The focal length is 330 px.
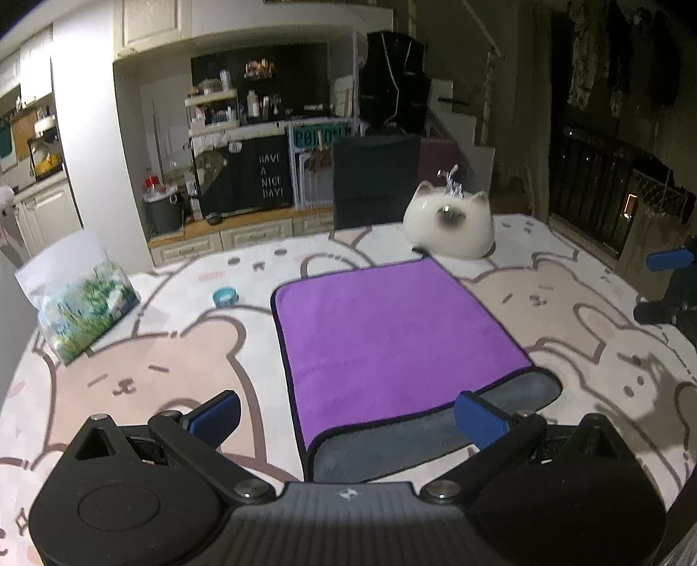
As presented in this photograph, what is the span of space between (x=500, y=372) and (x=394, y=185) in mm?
1095

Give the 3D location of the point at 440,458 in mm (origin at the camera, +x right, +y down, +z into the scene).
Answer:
(88, 133, 279)

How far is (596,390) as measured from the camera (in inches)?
12.76

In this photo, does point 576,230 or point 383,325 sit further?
point 576,230

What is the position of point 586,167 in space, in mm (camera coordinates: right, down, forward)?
(2112, -1333, 2077)

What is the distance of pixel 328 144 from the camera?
1.83m

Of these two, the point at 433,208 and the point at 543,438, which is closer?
the point at 543,438

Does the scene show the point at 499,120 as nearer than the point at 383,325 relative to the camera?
No

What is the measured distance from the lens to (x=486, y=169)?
2.25 metres

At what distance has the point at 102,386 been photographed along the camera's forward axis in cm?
33.4

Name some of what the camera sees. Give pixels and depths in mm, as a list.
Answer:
- counter (143, 379): 348 mm
- towel (392, 330): 412 mm

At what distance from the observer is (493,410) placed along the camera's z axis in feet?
0.37

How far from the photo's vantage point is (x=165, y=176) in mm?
1950

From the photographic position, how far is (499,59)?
1.66m

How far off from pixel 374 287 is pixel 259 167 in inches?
68.97

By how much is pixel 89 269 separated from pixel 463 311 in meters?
0.58

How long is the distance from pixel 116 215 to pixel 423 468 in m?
2.18

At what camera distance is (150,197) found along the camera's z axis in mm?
1717
